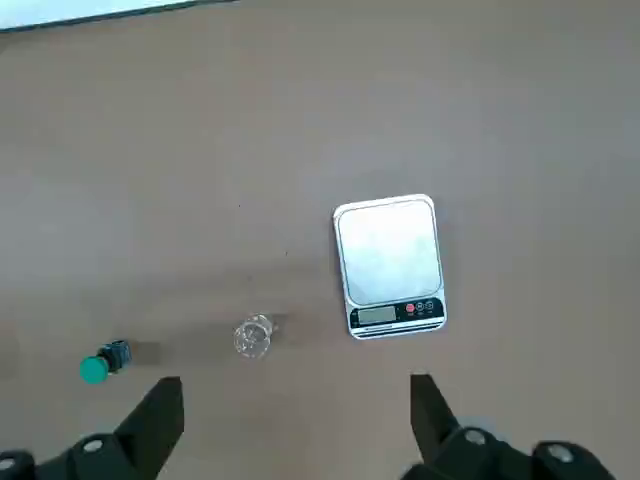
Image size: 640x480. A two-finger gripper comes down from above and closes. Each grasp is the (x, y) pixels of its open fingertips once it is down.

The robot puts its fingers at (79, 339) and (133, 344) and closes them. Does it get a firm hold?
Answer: No

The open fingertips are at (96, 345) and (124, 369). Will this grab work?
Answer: Yes

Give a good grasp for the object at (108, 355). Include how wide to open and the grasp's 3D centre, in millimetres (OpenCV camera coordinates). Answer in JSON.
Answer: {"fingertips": [[93, 345], [117, 379]], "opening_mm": 60, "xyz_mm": [-313, 176, 558]}

